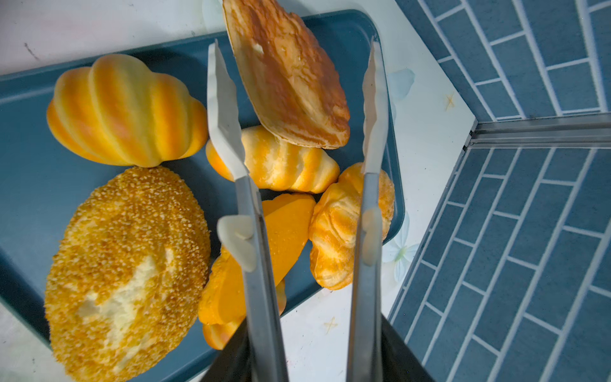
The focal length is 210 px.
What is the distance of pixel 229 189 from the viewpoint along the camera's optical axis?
0.695 feet

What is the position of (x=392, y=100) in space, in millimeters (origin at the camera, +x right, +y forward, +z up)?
(109, 288, 125)

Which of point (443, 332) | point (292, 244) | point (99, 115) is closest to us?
point (99, 115)

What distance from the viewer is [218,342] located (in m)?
0.203

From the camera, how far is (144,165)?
0.157m

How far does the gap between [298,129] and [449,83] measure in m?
0.296

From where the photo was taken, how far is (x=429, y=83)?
0.311m

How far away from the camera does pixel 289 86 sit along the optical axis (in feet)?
0.522

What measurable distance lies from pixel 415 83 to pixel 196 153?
293 mm

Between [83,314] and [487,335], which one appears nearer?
[83,314]

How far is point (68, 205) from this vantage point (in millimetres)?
164

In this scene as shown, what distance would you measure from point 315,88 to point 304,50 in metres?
0.029

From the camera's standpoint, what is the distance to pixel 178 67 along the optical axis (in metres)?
0.177

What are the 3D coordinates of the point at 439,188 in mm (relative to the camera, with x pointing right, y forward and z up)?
(222, 372, 19)

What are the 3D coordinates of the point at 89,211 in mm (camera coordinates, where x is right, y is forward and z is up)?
(-147, 142, -7)

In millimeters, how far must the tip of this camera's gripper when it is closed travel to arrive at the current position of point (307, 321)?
228

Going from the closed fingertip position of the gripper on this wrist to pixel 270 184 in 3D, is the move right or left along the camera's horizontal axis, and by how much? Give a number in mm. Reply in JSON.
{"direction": "left", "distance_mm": 37}

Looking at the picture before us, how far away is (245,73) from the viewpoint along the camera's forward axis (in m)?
0.150

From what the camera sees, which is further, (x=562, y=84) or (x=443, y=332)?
(x=443, y=332)

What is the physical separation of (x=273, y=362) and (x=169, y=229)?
0.133m

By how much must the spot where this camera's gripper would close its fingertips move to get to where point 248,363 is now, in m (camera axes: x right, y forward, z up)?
(-0.021, -0.017, -0.004)

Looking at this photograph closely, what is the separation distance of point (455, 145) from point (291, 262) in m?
0.340

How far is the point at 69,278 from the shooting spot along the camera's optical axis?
5.41 inches

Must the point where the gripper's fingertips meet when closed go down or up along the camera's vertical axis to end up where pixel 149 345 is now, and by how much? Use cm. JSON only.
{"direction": "down", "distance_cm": 4.5}

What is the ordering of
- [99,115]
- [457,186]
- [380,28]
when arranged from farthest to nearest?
1. [457,186]
2. [380,28]
3. [99,115]

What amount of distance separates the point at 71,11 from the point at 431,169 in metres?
0.422
